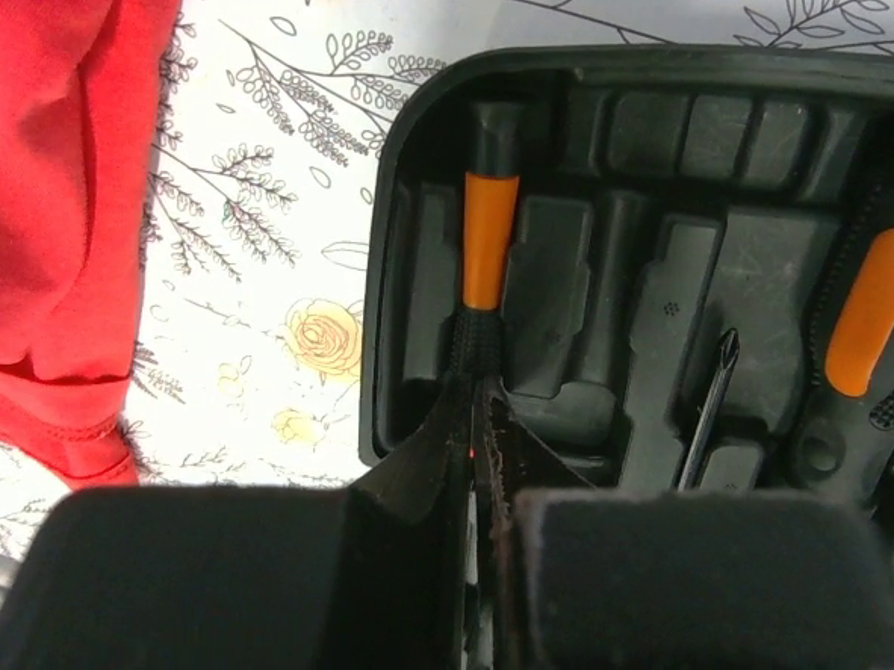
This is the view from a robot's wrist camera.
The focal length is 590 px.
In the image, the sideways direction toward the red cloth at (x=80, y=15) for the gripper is left.
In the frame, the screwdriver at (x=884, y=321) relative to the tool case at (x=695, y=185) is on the right.
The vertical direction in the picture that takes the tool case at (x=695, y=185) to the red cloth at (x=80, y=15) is up.
